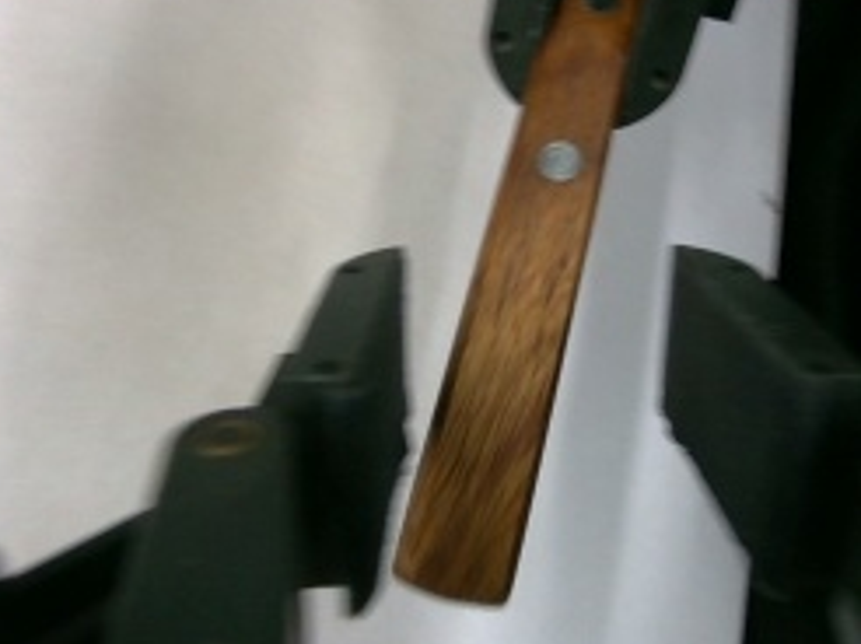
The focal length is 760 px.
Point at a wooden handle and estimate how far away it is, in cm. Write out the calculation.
Position in the image: (488, 428)
Opposite edges: (481, 258), (576, 280)
Size in pixels = √((576 - 481)² + (280 - 258)²) = 98 px
Real size ≈ 1.4 cm
Distance = focal length · real size / size in pixels = 760 · 1.4 / 98 = 10.9 cm
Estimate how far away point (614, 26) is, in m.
0.12
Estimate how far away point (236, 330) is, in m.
0.17
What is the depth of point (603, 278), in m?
0.17
